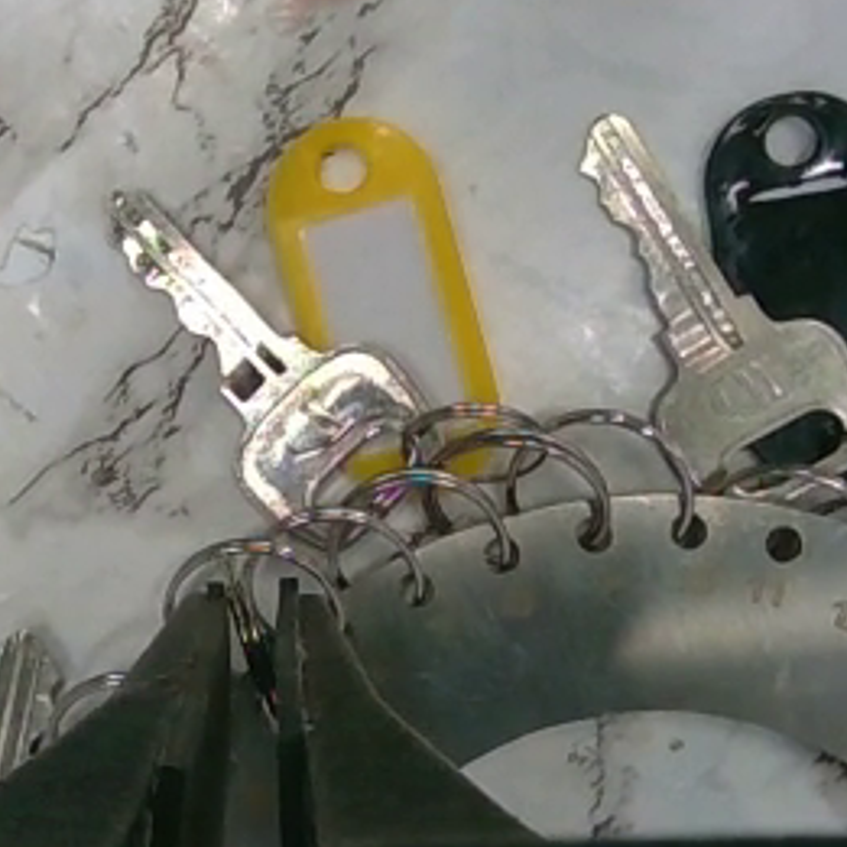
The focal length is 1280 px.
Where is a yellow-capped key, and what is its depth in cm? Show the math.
Position in the image: (355, 206)
Edges: (290, 296), (455, 248)
Span in the image = √((455 - 290)² + (296 - 248)²) = 172 px
True span ≈ 2.2 cm
Depth = focal length × true span / span in the image = 1280 × 2.2 / 172 = 16.4 cm
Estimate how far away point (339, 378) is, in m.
0.16
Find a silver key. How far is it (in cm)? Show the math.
Position in the image: (300, 397)
Edges: (135, 196), (333, 441)
Span in the image = √((333 - 135)² + (441 - 196)²) = 315 px
True span ≈ 4.0 cm
Depth = focal length × true span / span in the image = 1280 × 4.0 / 315 = 16.3 cm
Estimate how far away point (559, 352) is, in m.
0.16
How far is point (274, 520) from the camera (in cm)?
16.4
